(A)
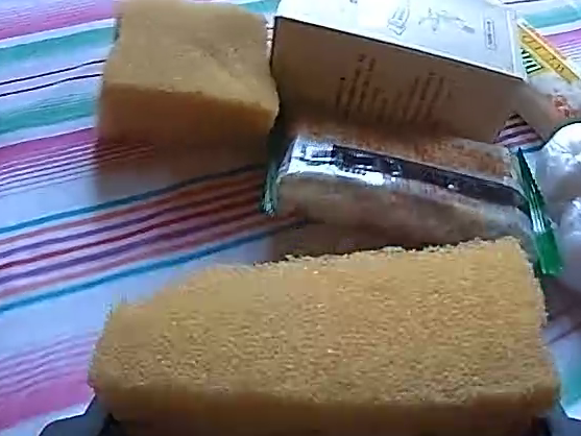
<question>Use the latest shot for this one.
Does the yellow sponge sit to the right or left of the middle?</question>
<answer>Left</answer>
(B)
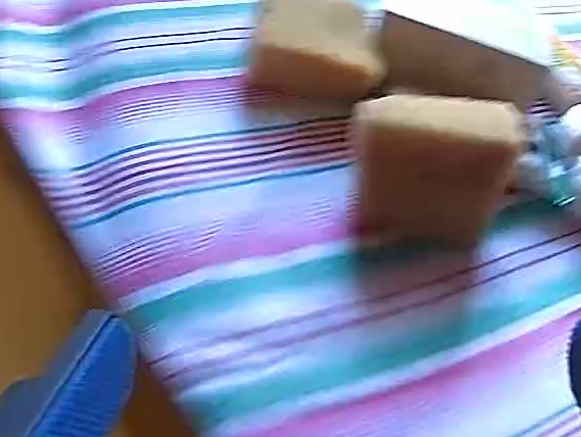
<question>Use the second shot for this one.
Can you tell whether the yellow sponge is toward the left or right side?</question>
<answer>Right</answer>
